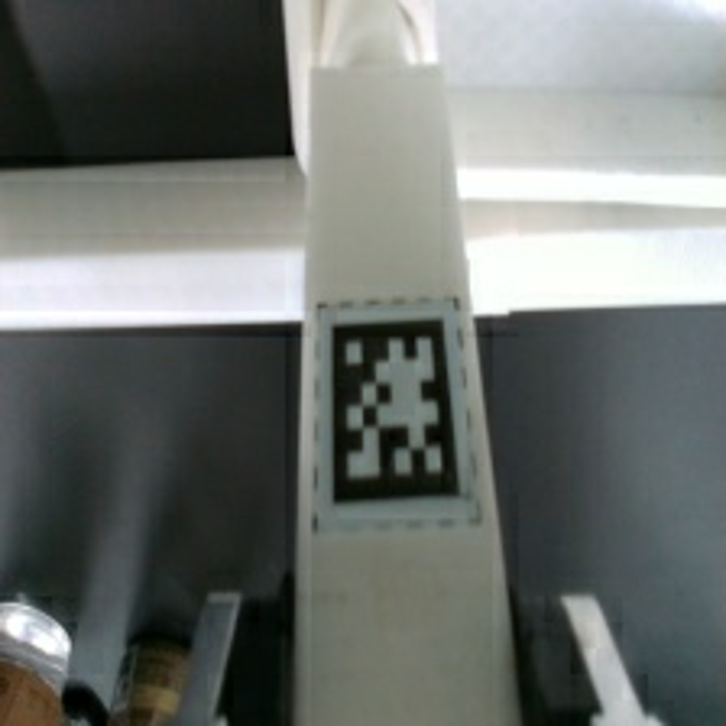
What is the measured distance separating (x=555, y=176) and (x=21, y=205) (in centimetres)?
19.4

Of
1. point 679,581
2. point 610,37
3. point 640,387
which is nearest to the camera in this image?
point 610,37

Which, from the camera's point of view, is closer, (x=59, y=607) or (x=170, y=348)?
(x=170, y=348)

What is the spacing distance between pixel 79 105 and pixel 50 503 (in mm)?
180

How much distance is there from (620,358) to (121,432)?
254 mm

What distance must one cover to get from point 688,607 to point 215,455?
0.307 m

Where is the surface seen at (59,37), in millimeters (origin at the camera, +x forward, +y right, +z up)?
(178, -107, 62)

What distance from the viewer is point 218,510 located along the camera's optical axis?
30.7cm

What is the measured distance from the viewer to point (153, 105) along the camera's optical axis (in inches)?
7.40

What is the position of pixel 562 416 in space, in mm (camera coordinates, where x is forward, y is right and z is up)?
(258, 98, -17)

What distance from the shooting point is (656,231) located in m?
0.168

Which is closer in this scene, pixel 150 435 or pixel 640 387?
pixel 640 387

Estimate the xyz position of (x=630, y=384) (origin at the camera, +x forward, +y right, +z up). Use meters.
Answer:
(0.246, 0.126, -0.007)

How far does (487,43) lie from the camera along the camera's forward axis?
17.3 cm

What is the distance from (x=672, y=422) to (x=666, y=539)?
6.7 cm

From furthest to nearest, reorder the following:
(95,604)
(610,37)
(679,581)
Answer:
(95,604), (679,581), (610,37)

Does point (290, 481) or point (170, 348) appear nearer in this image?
point (170, 348)

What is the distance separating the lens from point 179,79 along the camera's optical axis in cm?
18.3

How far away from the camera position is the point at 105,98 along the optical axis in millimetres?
188

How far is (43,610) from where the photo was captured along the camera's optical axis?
373 mm

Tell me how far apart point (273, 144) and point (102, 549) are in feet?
0.740

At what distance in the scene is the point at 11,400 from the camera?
0.269m

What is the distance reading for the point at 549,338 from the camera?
0.234m
